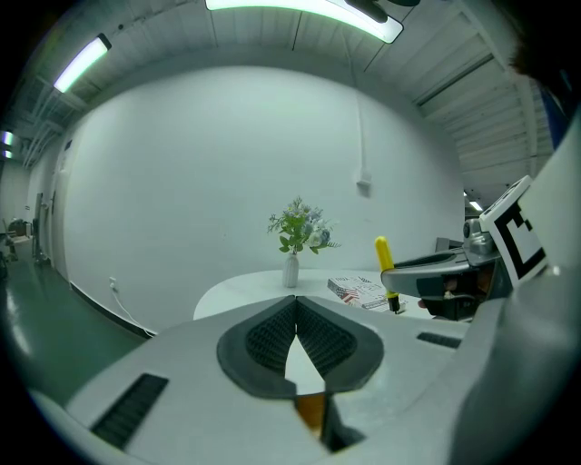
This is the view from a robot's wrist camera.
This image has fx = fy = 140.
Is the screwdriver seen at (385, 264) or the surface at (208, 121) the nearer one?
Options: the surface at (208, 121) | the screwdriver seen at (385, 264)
the screwdriver seen at (385, 264)

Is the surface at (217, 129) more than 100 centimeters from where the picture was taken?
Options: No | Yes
No

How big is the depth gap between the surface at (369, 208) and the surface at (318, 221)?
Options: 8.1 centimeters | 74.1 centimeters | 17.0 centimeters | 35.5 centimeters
35.5 centimeters

